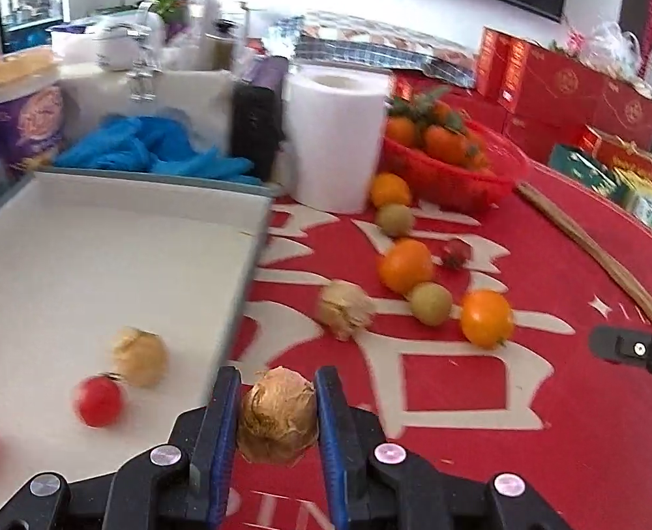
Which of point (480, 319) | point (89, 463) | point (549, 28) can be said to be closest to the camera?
point (89, 463)

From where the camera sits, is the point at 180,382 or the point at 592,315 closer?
the point at 180,382

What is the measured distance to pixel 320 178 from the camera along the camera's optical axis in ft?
1.006

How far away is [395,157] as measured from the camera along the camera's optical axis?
0.339 metres

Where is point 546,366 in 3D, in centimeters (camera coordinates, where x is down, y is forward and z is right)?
(6.3, 22.6, 14.4)

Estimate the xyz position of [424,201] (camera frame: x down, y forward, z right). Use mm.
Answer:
(-59, 360, 92)

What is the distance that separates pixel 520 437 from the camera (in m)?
0.185

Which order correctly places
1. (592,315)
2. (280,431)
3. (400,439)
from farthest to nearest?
(592,315), (400,439), (280,431)

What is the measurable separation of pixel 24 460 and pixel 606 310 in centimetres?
41.0

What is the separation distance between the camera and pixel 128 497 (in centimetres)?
5.8

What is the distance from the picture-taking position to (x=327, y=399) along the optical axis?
101 millimetres

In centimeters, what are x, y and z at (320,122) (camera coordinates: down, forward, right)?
(-10.3, 27.9, -0.2)

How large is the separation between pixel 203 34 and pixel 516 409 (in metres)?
0.340

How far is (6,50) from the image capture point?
1391 millimetres

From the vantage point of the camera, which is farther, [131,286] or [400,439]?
[131,286]

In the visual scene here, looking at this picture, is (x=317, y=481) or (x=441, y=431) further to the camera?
(x=441, y=431)

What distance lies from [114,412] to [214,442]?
0.334 ft

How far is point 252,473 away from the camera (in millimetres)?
157

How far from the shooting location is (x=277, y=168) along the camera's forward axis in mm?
333

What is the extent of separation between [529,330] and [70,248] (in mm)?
327

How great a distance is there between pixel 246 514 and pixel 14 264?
9.11 inches

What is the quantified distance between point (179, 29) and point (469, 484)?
6.595 ft

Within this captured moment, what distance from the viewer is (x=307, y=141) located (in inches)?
11.47
